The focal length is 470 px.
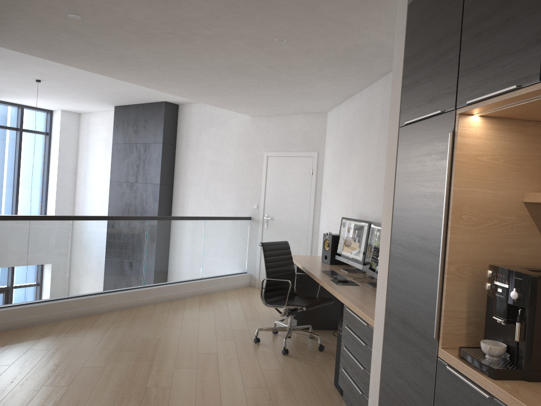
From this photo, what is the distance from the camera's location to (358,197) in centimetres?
508

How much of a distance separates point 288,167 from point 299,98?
4.72ft

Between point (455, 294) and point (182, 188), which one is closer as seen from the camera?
point (455, 294)

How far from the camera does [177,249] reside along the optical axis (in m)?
6.29

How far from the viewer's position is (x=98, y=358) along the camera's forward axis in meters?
3.94

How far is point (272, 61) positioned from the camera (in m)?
4.31

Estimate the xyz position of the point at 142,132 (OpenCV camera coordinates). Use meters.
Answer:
(-2.37, -1.30, 8.66)

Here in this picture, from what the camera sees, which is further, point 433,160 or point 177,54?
point 177,54

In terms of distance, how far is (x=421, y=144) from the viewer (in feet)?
7.73

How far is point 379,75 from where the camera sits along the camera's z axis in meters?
4.55

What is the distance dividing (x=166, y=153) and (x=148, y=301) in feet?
11.0

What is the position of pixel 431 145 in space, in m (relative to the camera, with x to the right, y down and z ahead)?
(0.77, -0.28, 2.25)

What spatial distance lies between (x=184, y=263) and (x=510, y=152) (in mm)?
4996

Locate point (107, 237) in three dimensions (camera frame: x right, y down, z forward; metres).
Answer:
(-1.88, 0.39, 5.42)

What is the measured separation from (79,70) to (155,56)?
101 inches

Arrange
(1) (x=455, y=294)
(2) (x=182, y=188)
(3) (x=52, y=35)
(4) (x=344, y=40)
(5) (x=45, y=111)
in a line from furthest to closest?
(5) (x=45, y=111), (2) (x=182, y=188), (3) (x=52, y=35), (4) (x=344, y=40), (1) (x=455, y=294)

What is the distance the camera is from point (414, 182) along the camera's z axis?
241 cm

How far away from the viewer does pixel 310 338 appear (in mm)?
4878

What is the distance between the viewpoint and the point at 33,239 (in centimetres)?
474

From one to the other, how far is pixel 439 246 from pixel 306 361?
246 cm

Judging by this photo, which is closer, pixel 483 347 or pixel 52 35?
pixel 483 347

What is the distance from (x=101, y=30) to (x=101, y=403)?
2.82m

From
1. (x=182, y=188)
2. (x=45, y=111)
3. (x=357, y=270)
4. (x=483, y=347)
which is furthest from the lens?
(x=45, y=111)
